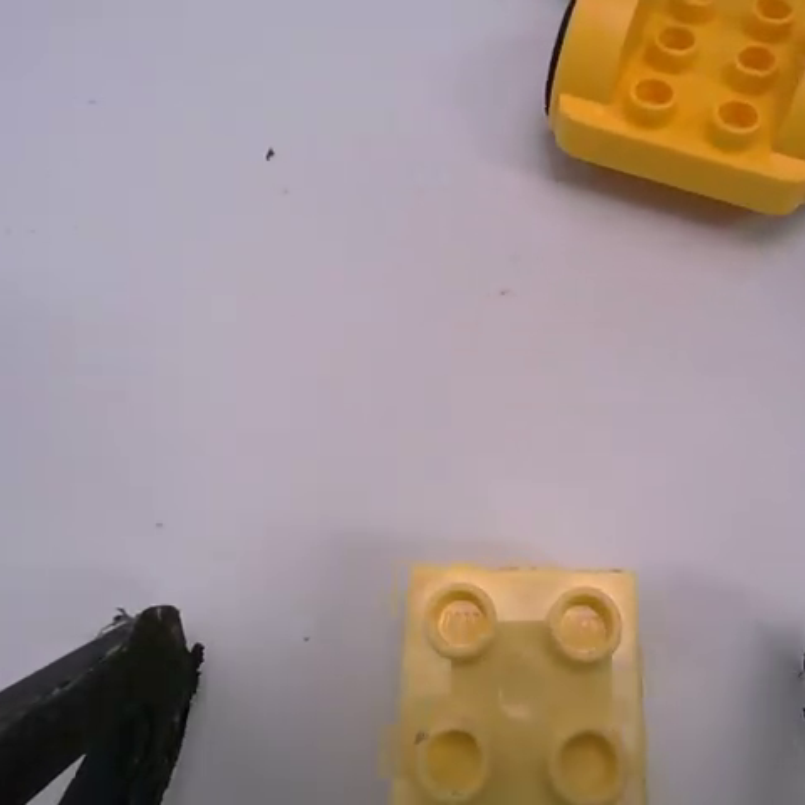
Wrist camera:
Q: lateral offset of the pale yellow studded brick located at <520, 705> from the end effector's fingertips. (in centimeters) Number only. Use signs: + is left. -0.3
